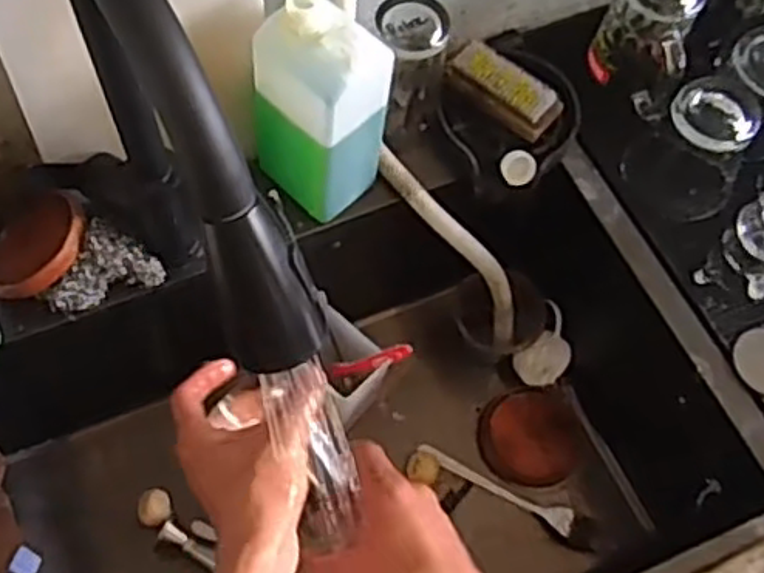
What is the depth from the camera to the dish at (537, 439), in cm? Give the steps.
Opposite edges: (475, 439), (585, 439)
Physical span parallel to the image plane ~ 11.0 cm
Span in the image = 585 - 475 = 110 px
Focal length ~ 890 px
Depth = focal length * physical span / span in the image = 890 * 11.0 / 110 = 89.0 cm
